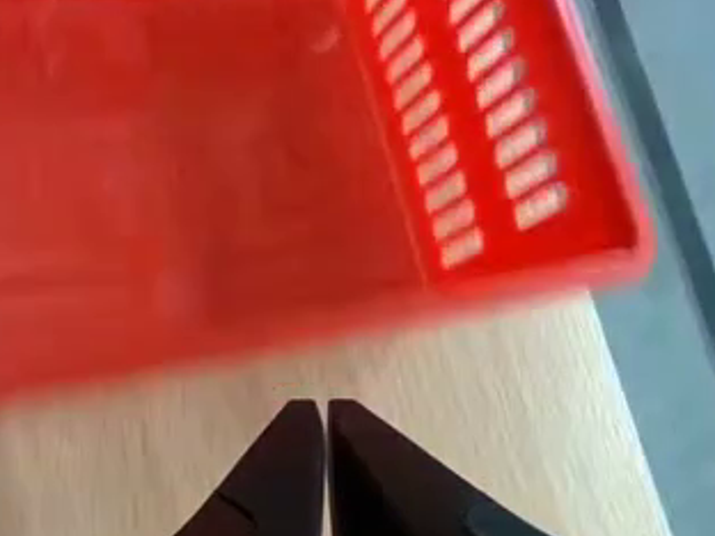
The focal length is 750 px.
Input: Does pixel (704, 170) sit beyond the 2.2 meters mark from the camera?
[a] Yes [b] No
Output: b
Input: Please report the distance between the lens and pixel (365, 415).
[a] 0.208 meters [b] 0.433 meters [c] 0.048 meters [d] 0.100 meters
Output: d
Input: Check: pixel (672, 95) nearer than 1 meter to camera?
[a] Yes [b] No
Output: b
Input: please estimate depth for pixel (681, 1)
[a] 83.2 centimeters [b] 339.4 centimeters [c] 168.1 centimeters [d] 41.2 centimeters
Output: c
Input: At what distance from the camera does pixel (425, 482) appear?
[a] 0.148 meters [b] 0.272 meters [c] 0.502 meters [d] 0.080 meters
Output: d
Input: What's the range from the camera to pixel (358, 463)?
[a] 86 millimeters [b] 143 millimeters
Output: a
